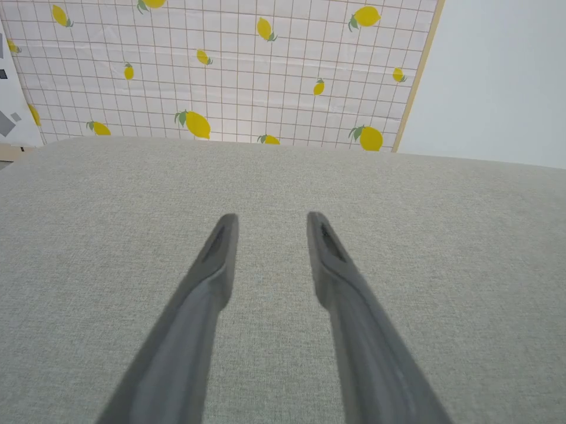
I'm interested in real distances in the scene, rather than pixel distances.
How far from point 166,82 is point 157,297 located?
0.854 metres

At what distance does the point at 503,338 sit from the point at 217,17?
914 mm

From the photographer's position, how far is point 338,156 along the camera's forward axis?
1.483ft

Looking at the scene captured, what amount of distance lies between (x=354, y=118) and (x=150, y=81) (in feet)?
2.202

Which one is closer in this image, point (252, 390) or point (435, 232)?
point (252, 390)

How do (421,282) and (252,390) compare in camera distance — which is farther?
(421,282)

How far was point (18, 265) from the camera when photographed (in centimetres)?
22.0

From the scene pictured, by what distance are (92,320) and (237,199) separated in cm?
17.4

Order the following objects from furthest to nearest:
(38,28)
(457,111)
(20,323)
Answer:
1. (457,111)
2. (38,28)
3. (20,323)

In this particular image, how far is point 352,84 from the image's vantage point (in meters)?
0.893

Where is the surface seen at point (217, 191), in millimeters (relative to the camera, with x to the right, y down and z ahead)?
(-75, -24, 325)

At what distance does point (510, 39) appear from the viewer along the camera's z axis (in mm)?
985

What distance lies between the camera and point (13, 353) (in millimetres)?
169

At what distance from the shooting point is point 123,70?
84.1cm

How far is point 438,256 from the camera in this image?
0.274m

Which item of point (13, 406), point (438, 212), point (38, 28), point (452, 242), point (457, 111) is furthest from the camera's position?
point (457, 111)

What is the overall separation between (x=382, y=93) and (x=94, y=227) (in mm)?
905

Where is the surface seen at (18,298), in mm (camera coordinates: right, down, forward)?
(-197, 66, 197)

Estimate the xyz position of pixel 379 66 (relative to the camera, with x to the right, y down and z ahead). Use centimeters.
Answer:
(29.1, -44.0, 86.6)

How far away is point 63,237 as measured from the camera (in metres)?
0.249

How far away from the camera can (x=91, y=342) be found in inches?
7.18

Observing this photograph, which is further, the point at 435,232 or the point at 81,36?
the point at 81,36

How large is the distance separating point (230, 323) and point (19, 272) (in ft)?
0.589
